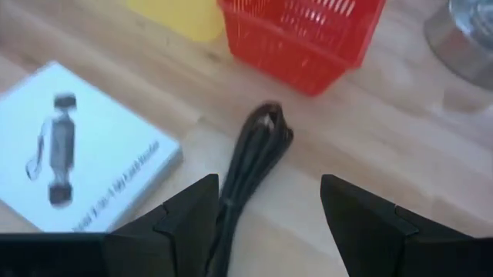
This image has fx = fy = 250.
### How far in front of the tool tip does the box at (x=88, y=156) sit along the approach axis, ignoring sideways offset (centimetres)? Format: JSON
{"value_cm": 4.4}

### To get my fingers lined up with the yellow bin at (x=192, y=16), which way and how far do I move sideways (centimetres)? Format: JSON Use signs: + is right.
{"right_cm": -6.5}

### Give the up/down error between the gripper's forward axis and the yellow bin, measured in the wrist camera view. Report lengths in centimetres. Format: JSON Positive means up.
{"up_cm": 8.4}

